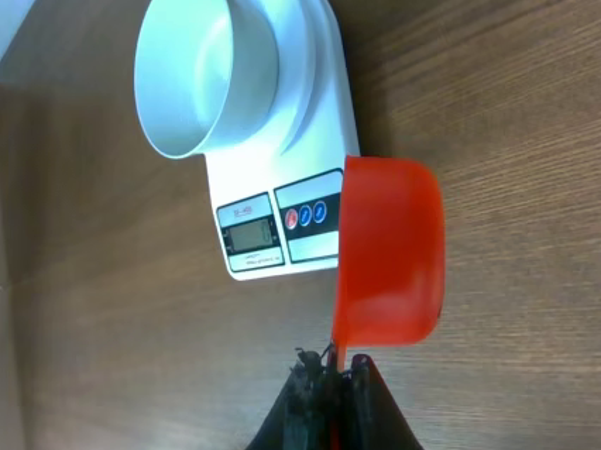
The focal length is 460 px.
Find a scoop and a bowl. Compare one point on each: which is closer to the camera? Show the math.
Scoop: pixel (390, 299), depth ≈ 9.7 cm
Bowl: pixel (208, 51), depth ≈ 34.6 cm
Depths: 9.7 < 34.6
Closer: scoop
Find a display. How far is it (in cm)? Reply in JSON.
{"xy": [251, 234], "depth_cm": 35.7}
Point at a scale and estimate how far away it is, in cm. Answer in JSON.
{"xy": [277, 150], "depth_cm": 31.4}
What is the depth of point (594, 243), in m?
0.217
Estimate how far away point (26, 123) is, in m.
0.786
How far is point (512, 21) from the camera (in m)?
0.240
